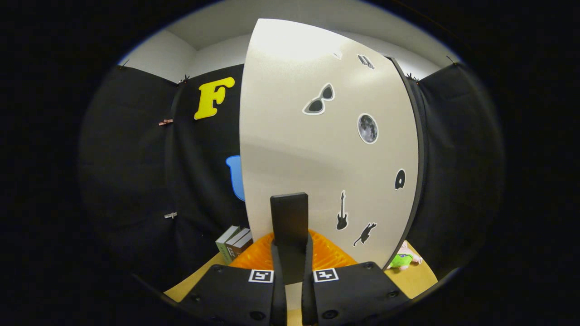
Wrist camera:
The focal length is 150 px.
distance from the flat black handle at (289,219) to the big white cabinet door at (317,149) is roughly 7.9 centimetres
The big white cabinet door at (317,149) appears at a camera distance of 14.3 centimetres.
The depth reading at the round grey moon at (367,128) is 15.2 centimetres.
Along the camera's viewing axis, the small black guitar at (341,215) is 15.3 centimetres out.
